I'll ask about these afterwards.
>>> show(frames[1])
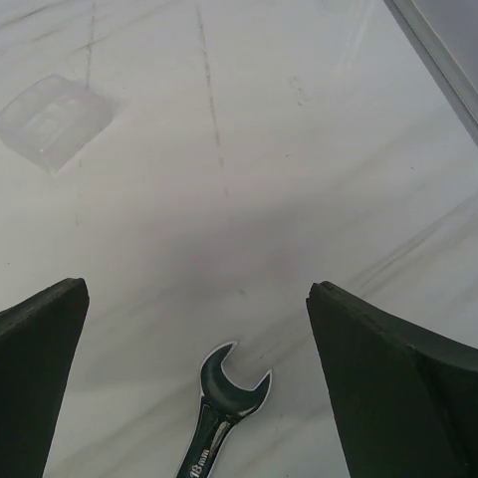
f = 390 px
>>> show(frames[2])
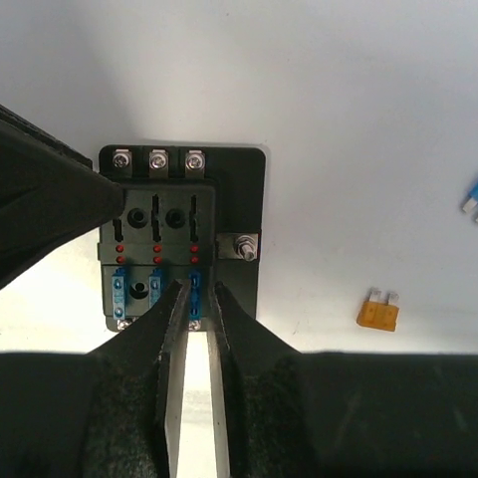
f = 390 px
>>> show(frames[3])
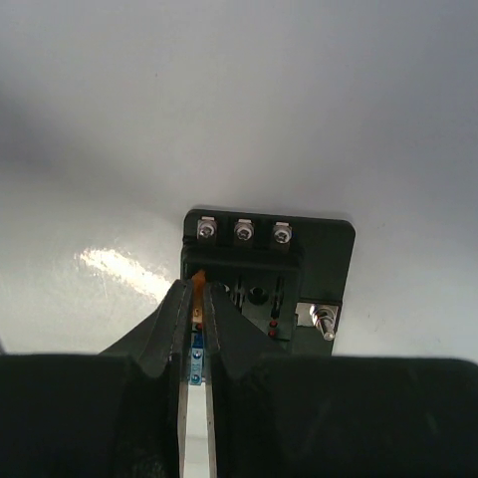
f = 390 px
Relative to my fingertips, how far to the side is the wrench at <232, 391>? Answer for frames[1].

Right: 0.7in

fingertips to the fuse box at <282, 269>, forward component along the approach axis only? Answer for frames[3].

0.4in

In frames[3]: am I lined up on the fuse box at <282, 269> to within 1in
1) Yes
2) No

2

